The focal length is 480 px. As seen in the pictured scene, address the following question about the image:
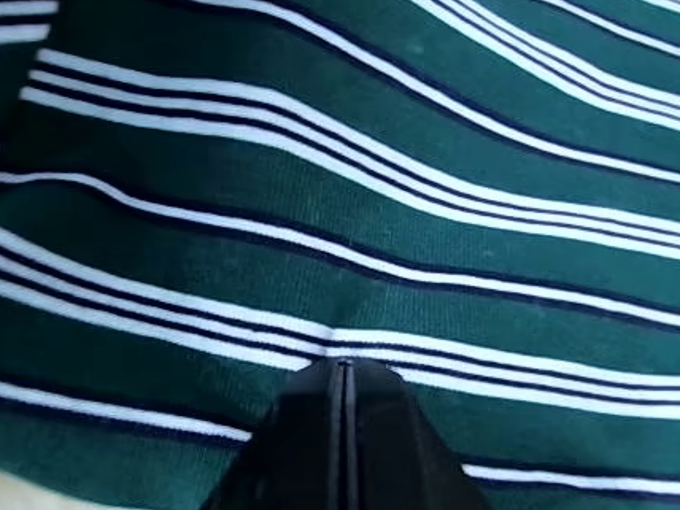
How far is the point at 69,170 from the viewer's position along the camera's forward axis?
11.0 centimetres

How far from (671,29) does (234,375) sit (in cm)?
17.8

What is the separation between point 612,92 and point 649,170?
26mm

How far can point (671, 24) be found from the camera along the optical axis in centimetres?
17.0

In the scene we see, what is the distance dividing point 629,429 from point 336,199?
0.299 feet

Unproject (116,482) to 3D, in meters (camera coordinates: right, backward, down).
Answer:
(-0.043, -0.087, 0.043)

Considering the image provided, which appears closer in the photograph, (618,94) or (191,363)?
(191,363)

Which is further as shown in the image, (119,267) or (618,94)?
(618,94)

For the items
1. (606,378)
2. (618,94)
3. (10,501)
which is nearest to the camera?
(10,501)

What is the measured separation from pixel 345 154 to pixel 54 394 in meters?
0.080

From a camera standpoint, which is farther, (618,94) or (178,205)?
(618,94)

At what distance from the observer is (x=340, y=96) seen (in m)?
0.122

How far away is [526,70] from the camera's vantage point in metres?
0.144

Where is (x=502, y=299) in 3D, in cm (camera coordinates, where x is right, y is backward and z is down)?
(3.9, -11.6, 1.1)

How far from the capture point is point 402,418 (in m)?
0.069

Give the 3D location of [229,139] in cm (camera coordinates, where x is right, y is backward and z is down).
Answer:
(-2.4, -11.2, -2.5)

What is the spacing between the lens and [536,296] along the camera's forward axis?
118mm

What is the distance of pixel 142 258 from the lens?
101mm

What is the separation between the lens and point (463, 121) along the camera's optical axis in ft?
0.428

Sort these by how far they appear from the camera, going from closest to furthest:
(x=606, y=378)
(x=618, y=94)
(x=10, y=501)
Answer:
(x=10, y=501) → (x=606, y=378) → (x=618, y=94)

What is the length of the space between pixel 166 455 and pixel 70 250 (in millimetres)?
46

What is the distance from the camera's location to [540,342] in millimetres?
115

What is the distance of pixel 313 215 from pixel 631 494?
0.331 feet
